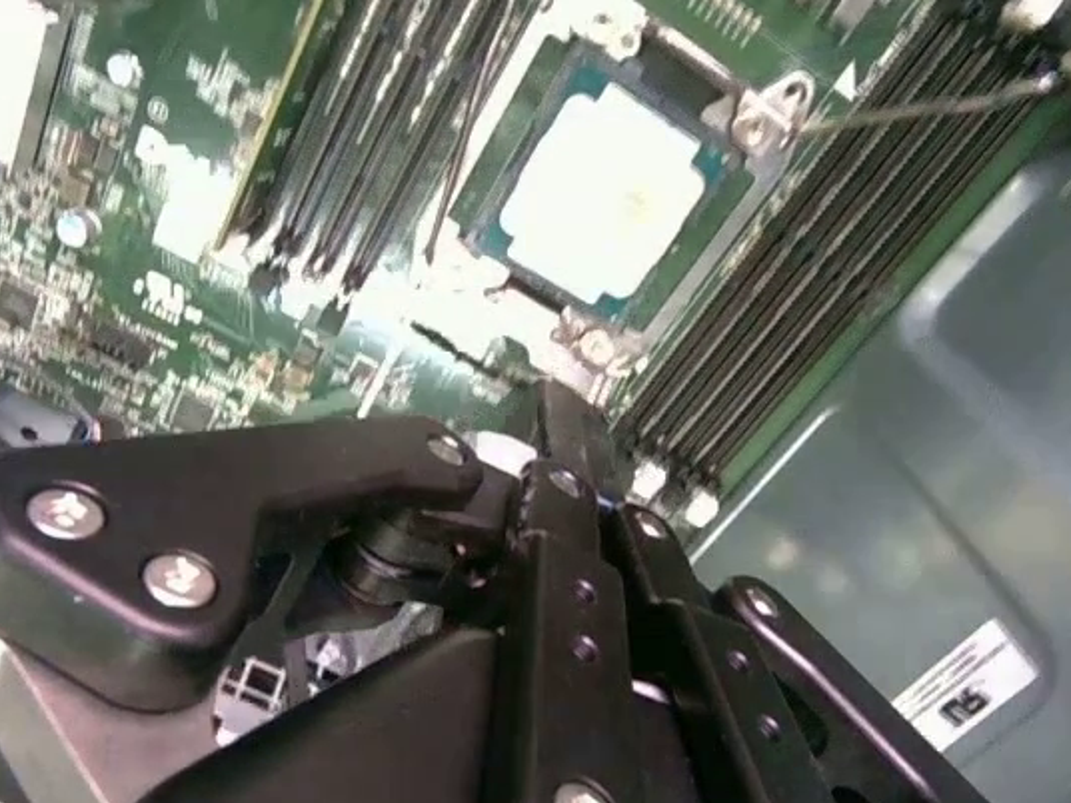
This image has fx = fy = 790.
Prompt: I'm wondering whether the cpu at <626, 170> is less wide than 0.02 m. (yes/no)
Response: no

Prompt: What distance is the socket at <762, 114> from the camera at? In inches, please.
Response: around 7.9 in

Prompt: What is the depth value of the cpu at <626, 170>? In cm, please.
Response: around 20.6 cm

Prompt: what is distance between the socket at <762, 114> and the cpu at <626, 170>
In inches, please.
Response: around 1.4 in

